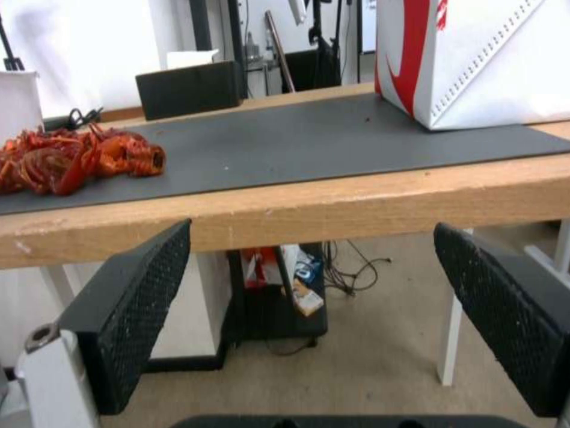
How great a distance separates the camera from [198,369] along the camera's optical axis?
3.955ft

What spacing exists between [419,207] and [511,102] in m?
0.151

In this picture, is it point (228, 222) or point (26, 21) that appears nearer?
point (228, 222)

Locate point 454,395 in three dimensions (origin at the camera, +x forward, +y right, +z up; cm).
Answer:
(101.9, 59.6, -47.9)

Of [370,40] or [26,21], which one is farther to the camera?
[370,40]

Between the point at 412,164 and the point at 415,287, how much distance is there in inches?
55.70

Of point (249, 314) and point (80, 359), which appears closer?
point (80, 359)

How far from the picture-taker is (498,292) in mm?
83

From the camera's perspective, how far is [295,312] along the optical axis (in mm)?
1294

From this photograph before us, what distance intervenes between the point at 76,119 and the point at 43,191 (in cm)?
60.1

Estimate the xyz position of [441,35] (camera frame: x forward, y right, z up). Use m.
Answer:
(0.242, 0.130, 0.112)

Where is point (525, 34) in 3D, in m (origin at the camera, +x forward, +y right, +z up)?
(0.233, 0.193, 0.108)

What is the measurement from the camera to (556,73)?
9.34 inches

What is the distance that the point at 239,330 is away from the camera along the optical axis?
1.256m

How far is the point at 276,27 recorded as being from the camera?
8.723 feet

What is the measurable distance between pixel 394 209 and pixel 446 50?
14.0 centimetres

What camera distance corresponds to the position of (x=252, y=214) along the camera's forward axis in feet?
0.618

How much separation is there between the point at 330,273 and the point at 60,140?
1430 mm

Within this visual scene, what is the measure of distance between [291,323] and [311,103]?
2.861 feet

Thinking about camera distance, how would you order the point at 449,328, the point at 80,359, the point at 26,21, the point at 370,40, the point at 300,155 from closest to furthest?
the point at 80,359
the point at 300,155
the point at 26,21
the point at 449,328
the point at 370,40

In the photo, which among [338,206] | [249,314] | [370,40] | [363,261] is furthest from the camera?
[370,40]

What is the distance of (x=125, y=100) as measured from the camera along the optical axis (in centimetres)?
82.9

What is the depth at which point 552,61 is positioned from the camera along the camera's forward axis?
23.5 cm
